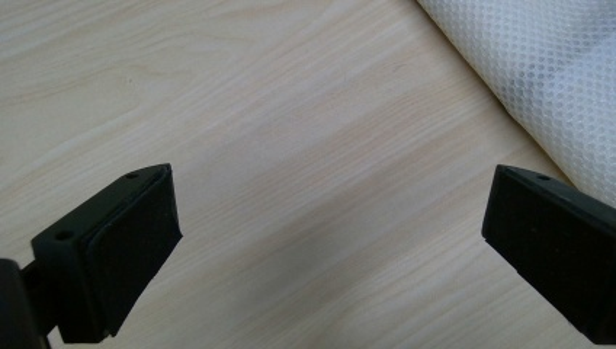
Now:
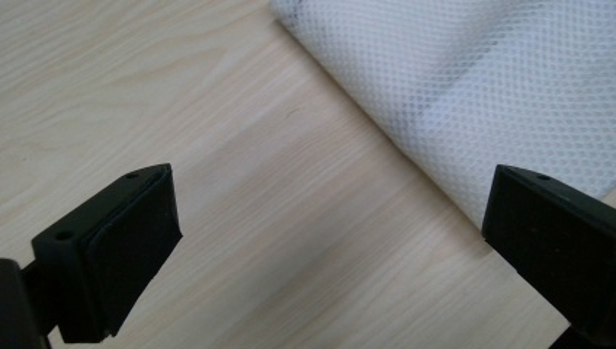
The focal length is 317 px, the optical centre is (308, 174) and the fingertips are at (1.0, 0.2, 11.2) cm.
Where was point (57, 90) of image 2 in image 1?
[165, 17]
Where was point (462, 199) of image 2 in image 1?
[582, 177]
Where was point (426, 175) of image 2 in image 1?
[538, 144]
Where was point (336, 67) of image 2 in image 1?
[450, 23]
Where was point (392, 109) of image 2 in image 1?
[512, 72]
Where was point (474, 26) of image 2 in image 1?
out of view
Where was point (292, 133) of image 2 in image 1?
[398, 87]
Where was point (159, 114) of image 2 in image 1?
[265, 52]
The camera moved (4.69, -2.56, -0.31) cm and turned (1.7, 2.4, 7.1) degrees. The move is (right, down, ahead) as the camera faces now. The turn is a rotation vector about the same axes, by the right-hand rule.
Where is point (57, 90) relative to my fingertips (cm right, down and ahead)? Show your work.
In image 1: (165, 17)
Lens distortion: small
Corrected for the turn = (165, 17) rotated by (-1.7, -2.4, -7.1) degrees = (133, 45)
Shift in x = 133 − 57 = 76 px
Pixels from centre = 133 − 308 = -175 px
Depth = (focal length × move right − pixels from centre × move ahead) ÷ shift = (317 × 4.69 − (-175) × (-0.31)) ÷ 76 = (1486.73 − 54.25) ÷ 76 = 1432.48 ÷ 76 = 18.8 cm
Right of the camera ≈ -15.1 cm
Down from the camera ≈ -5.1 cm
From the fingertips = (right, down, depth) − fingertips = (-15.1, -5.1, 18.8) − (1.0, 0.2, 11.2) = (-16.1, -5.3, 7.6) cm
Would closing now pinch that exact spot? no
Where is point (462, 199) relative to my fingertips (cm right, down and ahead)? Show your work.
In image 1: (582, 177)
Lens distortion: small
Corrected for the turn = (582, 177) rotated by (-1.7, -2.4, -7.1) degrees = (558, 154)
Shift in x = 558 − 462 = 96 px
Pixels from centre = 558 − 308 = 250 px
Depth = (focal length × move right − pixels from centre × move ahead) ÷ shift = (317 × 4.69 − 250 × (-0.31)) ÷ 96 = (1486.73 − (-77.5)) ÷ 96 = 1564.23 ÷ 96 = 16.3 cm
Right of the camera = (x − centre x) × depth ÷ focal length = (462 − 308) × 16.3 ÷ 317 = 7.9 cm
Down from the camera = (y − centre y) × depth ÷ focal length = (199 − 174) × 16.3 ÷ 317 = 1.3 cm
From the fingertips = (right, down, depth) − fingertips = (7.9, 1.3, 16.3) − (1.0, 0.2, 11.2) = (6.9, 1.1, 5.1) cm
Would closing now pinch that exact spot? no
